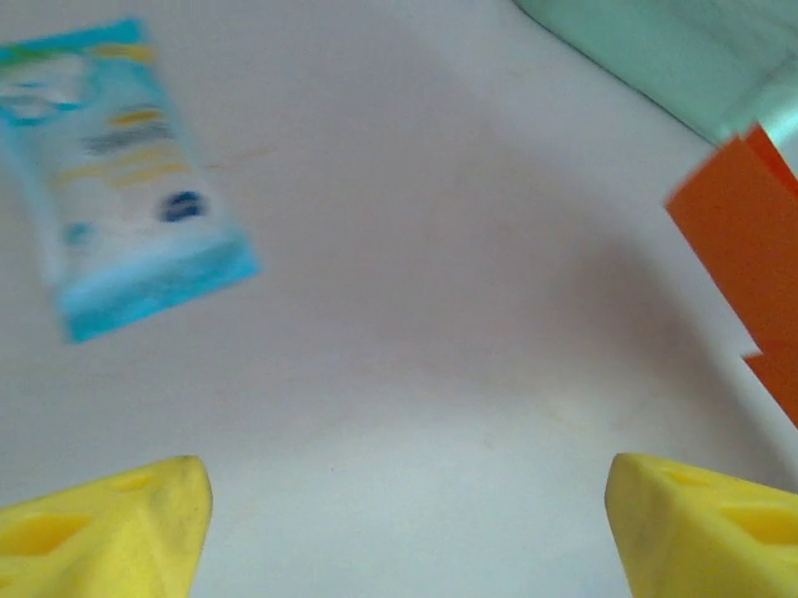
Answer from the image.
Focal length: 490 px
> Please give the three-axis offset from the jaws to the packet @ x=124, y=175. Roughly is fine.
147 mm left, then 20 mm up, then 187 mm forward
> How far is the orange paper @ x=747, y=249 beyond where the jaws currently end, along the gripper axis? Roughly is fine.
157 mm
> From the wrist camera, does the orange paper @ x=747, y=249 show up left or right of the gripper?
right
